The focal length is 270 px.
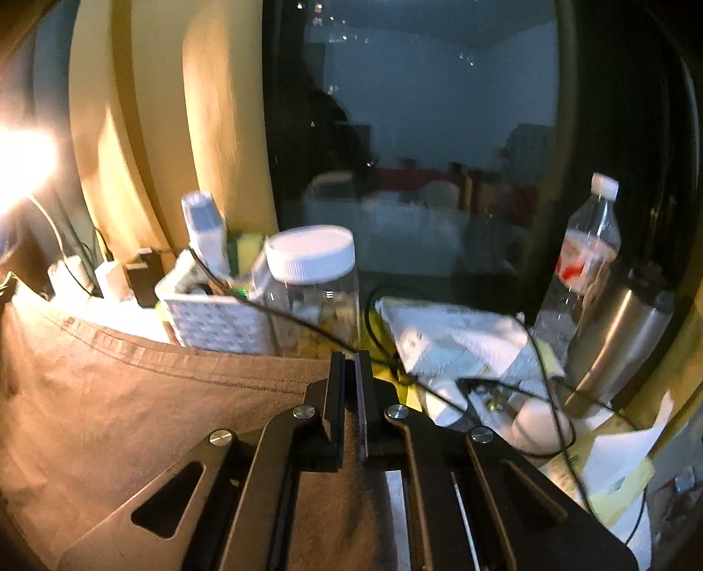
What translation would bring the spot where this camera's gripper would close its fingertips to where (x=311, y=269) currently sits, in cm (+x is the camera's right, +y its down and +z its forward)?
(-2.5, -4.7, 4.1)

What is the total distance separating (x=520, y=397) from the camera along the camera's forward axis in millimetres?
204

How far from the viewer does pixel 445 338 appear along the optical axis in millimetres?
181

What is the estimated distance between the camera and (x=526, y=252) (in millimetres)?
276

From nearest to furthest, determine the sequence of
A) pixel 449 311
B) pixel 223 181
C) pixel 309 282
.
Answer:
pixel 309 282 < pixel 223 181 < pixel 449 311

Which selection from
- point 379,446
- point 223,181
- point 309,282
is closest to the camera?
point 379,446

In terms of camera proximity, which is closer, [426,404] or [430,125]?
[426,404]

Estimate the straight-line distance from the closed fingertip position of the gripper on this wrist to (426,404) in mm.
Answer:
98

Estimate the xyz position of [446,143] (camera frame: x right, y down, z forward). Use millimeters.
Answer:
(100, -147, 238)

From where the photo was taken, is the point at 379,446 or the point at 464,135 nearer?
the point at 379,446

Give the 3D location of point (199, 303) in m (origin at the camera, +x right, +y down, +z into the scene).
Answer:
(-0.108, 0.012, 0.174)

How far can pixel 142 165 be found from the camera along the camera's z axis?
8.74 inches

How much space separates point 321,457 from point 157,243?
0.335m

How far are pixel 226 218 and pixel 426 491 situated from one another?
9.57 inches

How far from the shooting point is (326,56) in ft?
0.646

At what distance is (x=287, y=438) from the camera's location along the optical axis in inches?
2.48

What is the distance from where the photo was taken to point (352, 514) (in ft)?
0.275

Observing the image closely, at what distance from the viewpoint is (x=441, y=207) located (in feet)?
0.906

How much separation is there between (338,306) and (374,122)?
18.8 centimetres

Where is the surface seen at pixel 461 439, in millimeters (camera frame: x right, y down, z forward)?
(33, 45, 65)

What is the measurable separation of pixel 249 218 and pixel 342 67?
179 millimetres

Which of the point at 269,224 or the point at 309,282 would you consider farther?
the point at 269,224

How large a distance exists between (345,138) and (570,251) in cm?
26.1

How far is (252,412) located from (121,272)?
1.182 ft

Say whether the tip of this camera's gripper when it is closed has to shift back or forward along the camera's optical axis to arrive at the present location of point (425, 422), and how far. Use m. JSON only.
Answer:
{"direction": "back", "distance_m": 0.059}

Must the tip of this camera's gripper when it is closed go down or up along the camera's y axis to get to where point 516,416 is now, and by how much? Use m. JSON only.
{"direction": "down", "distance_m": 0.082}

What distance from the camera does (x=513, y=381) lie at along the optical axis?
183 millimetres
